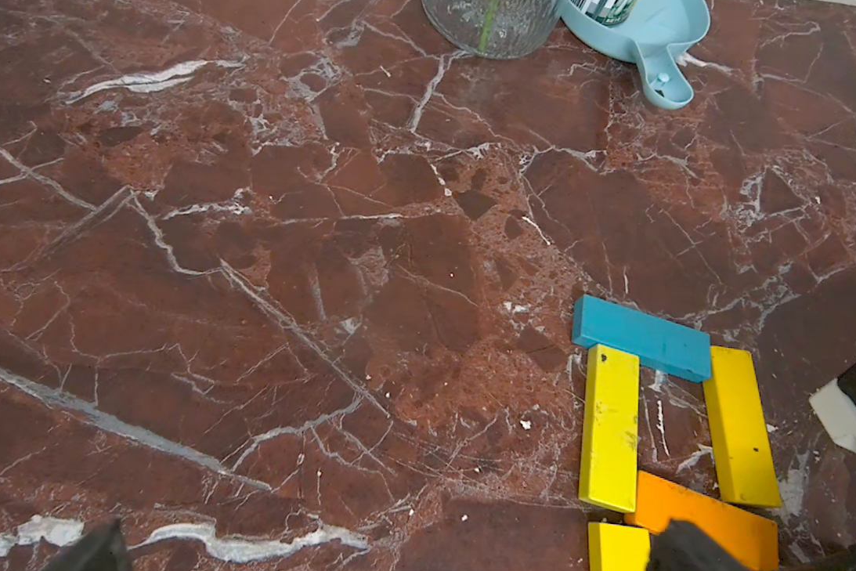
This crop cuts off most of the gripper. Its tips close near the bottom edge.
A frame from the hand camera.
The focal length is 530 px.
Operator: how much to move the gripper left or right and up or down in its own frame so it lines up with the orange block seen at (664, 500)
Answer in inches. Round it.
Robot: Right: 6 in, then down: 7 in.
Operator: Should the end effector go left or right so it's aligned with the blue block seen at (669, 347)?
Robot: Right.
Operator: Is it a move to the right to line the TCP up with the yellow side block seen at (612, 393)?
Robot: Yes.
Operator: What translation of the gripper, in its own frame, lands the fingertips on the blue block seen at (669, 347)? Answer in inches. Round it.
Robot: Right: 7 in, then down: 5 in, then forward: 9 in.
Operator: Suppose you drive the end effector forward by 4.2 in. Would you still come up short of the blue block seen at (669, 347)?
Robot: Yes.
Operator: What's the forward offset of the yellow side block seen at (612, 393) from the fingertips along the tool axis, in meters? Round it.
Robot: ~0.19 m.
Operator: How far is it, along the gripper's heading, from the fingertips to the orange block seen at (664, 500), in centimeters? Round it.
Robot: ~15 cm.
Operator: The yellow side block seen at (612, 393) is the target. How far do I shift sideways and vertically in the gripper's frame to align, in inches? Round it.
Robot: Right: 5 in, then down: 5 in.
